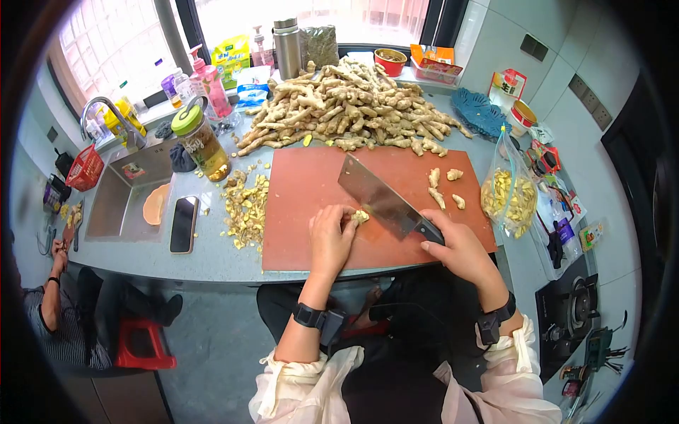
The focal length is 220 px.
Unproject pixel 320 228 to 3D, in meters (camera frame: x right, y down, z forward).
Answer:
(-0.034, 0.038, 0.374)

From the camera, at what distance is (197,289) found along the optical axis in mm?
1054

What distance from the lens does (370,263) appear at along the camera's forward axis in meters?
0.412

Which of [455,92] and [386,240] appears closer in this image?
[386,240]

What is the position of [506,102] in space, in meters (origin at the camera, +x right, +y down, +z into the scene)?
(0.673, -0.424, 0.606)

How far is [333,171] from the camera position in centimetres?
49.5

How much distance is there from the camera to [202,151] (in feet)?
1.277

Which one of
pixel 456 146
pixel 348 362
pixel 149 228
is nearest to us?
pixel 348 362

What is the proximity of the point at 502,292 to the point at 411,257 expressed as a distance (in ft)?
0.664

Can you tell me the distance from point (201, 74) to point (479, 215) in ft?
2.777

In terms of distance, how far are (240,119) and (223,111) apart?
0.259ft

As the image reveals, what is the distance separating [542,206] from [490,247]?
0.298 m

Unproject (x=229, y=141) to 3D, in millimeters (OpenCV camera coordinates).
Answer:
(-330, -193, 561)

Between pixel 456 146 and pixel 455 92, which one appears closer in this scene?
pixel 456 146

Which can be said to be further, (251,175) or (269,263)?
(251,175)

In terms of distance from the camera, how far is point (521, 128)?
0.580 metres

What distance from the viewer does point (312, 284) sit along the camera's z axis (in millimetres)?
352

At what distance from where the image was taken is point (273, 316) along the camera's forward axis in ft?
1.925

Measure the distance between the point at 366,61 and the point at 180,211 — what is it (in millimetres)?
737

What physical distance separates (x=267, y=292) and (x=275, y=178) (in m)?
0.354

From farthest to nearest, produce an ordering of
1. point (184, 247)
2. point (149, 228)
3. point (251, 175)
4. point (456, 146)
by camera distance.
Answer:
point (149, 228) → point (456, 146) → point (251, 175) → point (184, 247)

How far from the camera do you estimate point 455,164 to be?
0.516 meters

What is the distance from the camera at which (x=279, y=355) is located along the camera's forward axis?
30.5 centimetres
